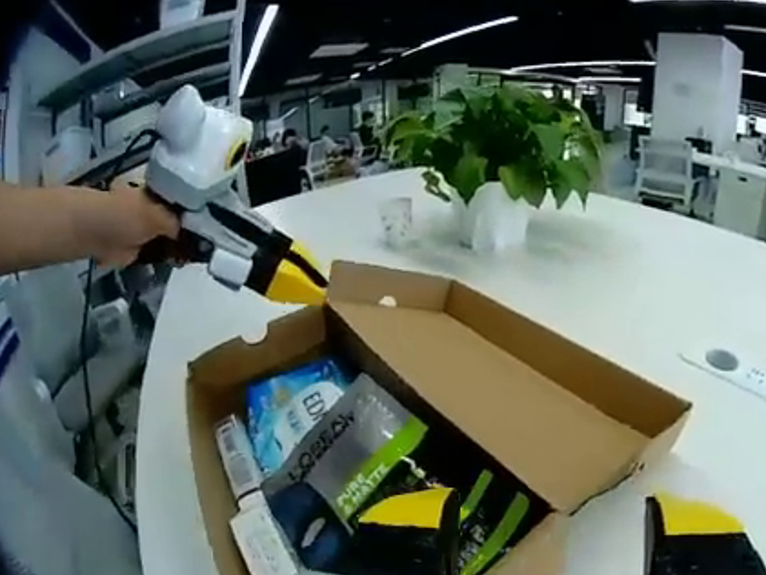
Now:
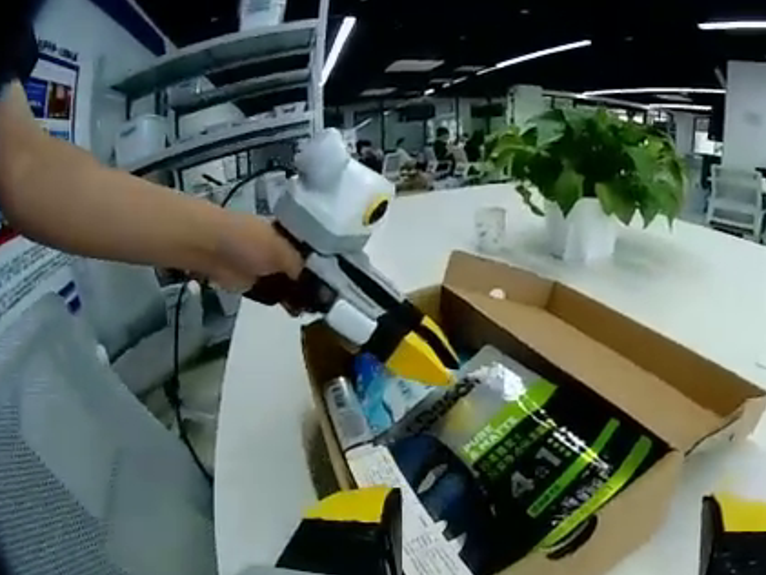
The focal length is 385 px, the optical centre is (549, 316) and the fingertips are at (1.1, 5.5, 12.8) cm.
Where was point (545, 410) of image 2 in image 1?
[413, 458]
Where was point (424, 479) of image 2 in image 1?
[305, 535]
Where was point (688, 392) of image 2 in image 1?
[598, 403]
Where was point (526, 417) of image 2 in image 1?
[396, 465]
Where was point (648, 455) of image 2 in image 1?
[525, 518]
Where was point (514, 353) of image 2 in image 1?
[388, 385]
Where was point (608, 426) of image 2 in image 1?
[481, 480]
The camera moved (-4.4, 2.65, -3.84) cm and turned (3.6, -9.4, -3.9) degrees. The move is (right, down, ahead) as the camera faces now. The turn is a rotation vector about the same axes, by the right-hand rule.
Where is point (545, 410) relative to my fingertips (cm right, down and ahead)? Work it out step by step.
Match in image 1: (413, 458)
Lens distortion: too large to triangulate
Estimated depth ≈ 23.5 cm
Right of the camera ≈ -0.2 cm
Down from the camera ≈ 5.9 cm
From the fingertips = (right, down, depth) - fingertips = (-0.2, 5.9, 23.5) - (1.1, 5.5, 12.8) = (-1.3, 0.4, 10.7) cm
Would the fingertips close on that exact spot? no
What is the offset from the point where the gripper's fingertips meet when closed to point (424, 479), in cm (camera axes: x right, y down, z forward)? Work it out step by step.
Match in image 1: (305, 535)
Lens distortion: too large to triangulate
Estimated depth ≈ 21.4 cm
Right of the camera ≈ -7.7 cm
Down from the camera ≈ 10.1 cm
From the fingertips = (right, down, depth) - fingertips = (-7.7, 10.1, 21.4) - (1.1, 5.5, 12.8) = (-8.8, 4.6, 8.6) cm
Would the fingertips close on that exact spot? no
